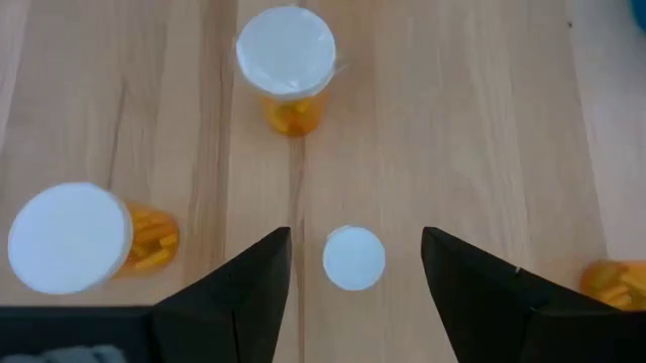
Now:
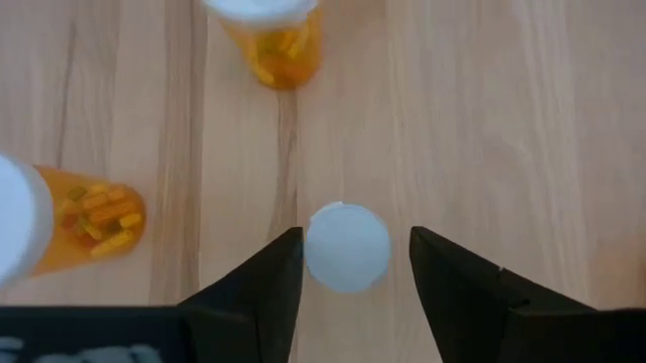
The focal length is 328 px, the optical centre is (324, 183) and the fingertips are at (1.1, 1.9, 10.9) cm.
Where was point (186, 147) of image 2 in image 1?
[214, 181]
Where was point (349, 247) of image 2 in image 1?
[354, 256]
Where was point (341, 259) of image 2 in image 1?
[348, 265]
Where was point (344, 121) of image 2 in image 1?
[342, 162]
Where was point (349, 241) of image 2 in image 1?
[354, 251]
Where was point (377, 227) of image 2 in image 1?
[375, 243]
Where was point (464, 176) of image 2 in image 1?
[437, 205]
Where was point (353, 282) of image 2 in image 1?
[358, 283]
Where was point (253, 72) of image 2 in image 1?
[271, 122]
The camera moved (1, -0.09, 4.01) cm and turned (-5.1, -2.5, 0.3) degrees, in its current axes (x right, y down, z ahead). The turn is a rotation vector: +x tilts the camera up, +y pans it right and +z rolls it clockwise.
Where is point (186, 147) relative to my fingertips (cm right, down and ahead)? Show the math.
Same point in image 1: (214, 181)
Lens distortion: small
With the camera's turn undone = (214, 181) rotated by (5.1, 2.5, -0.3) degrees = (229, 152)
Shift in x = 229 - 186 = 43 px
Pixels from centre = 229 - 324 = -95 px
Depth = (focal length · move right - pixels from centre · move ahead) / shift = (328 · 1 - (-95) · 4.01) / 43 = (328 - (-380.95)) / 43 = 708.95 / 43 = 16.5 cm
Right of the camera = (x - centre x) · depth / focal length = (186 - 324) · 16.5 / 328 = -6.9 cm
Down from the camera = (y - centre y) · depth / focal length = (147 - 183) · 16.5 / 328 = -1.8 cm
Offset = (right, down, depth) - fingertips = (-6.9, -1.8, 16.5) - (1.1, 1.9, 10.9) = (-8.0, -3.7, 5.6) cm
Is that point where the fingertips would close? no
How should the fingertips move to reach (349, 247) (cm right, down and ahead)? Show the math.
Same point in image 1: (354, 256)
Lens distortion: small
With the camera's turn undone = (354, 256) rotated by (5.1, 2.5, -0.3) degrees = (368, 226)
Shift in y = 226 - 247 = -21 px
Pixels from centre = 226 - 183 = 43 px
Depth = (focal length · move down - pixels from centre · move ahead) / shift = (328 · (-0.09) - 43 · 4.01) / (-21) = (-29.52 - 172.43) / (-21) = -201.95 / (-21) = 9.6 cm
Right of the camera = (x - centre x) · depth / focal length = (349 - 324) · 9.6 / 328 = 0.7 cm
Down from the camera = (y - centre y) · depth / focal length = (247 - 183) · 9.6 / 328 = 1.9 cm
Offset = (right, down, depth) - fingertips = (0.7, 1.9, 9.6) - (1.1, 1.9, 10.9) = (-0.4, 0.0, -1.3) cm
Is that point where the fingertips would close? yes
